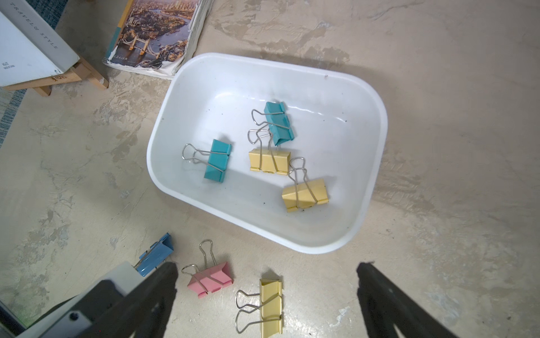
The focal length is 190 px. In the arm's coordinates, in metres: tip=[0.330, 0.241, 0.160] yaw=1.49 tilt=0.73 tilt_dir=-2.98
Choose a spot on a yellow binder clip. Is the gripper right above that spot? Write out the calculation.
Yellow binder clip: at (270, 308)
Where the gripper would land: (287, 250)
Offset right in the image ≈ -0.027 m
Offset up in the image ≈ -0.067 m
Image right, in the arm's axes = (cos(yaw), sin(yaw)) = (cos(1.49), sin(1.49)) = (0.081, 0.997)
Image up, in the arm's axes = (-sin(yaw), cos(yaw)) = (-0.997, 0.081)
Move = offset right · image right + offset up · image up = -0.027 · (0.081, 0.997) + (-0.067) · (-0.997, 0.081) = (0.065, -0.032) m
Goal = tip + move = (0.330, 0.241) + (0.065, -0.032) = (0.395, 0.209) m
Distance to move = √(0.065² + (-0.032)²) = 0.072 m
Lined up (within 0.02 m)? 0.072 ≥ 0.02, so no
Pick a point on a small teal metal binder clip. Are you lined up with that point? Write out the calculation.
Small teal metal binder clip: at (278, 122)
Where the gripper would land: (287, 250)
Offset right in the image ≈ -0.014 m
Offset up in the image ≈ 0.140 m
Image right, in the arm's axes = (cos(yaw), sin(yaw)) = (cos(1.49), sin(1.49)) = (0.081, 0.997)
Image up, in the arm's axes = (-sin(yaw), cos(yaw)) = (-0.997, 0.081)
Move = offset right · image right + offset up · image up = -0.014 · (0.081, 0.997) + 0.140 · (-0.997, 0.081) = (-0.141, -0.003) m
Goal = tip + move = (0.330, 0.241) + (-0.141, -0.003) = (0.189, 0.238) m
Distance to move = √((-0.141)² + (-0.003)²) = 0.141 m
Lined up (within 0.02 m)? 0.141 ≥ 0.02, so no
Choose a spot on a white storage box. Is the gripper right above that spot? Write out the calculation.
White storage box: at (336, 113)
Where the gripper would land: (287, 250)
Offset right in the image ≈ 0.060 m
Offset up in the image ≈ 0.147 m
Image right, in the arm's axes = (cos(yaw), sin(yaw)) = (cos(1.49), sin(1.49)) = (0.081, 0.997)
Image up, in the arm's axes = (-sin(yaw), cos(yaw)) = (-0.997, 0.081)
Move = offset right · image right + offset up · image up = 0.060 · (0.081, 0.997) + 0.147 · (-0.997, 0.081) = (-0.142, 0.072) m
Goal = tip + move = (0.330, 0.241) + (-0.142, 0.072) = (0.188, 0.313) m
Distance to move = √((-0.142)² + 0.072²) = 0.159 m
Lined up (within 0.02 m)? 0.159 ≥ 0.02, so no
